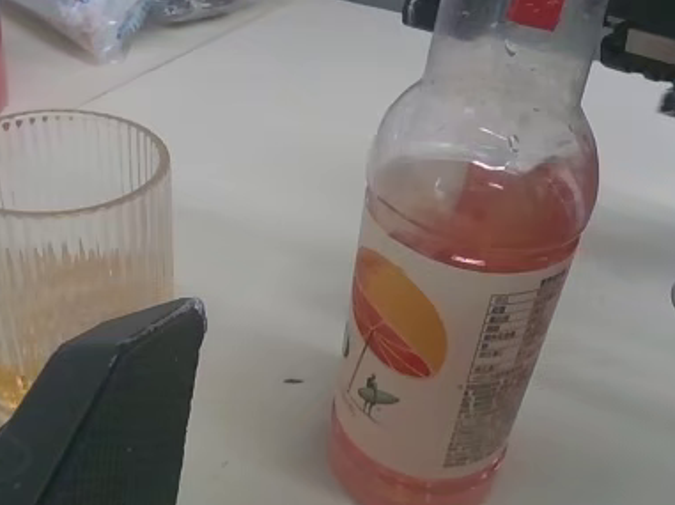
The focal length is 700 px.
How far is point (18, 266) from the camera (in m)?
0.20
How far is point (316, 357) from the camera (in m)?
0.29
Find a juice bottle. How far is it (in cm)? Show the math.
Pixel: (481, 190)
Endpoints: (368, 165), (594, 200)
Span in the image = √((594 − 368)² + (200 − 165)²) = 229 px
True span ≈ 5.9 cm
Depth = focal length × true span ÷ span in the image = 700 × 5.9 ÷ 229 = 18.0 cm
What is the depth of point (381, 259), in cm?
18.8
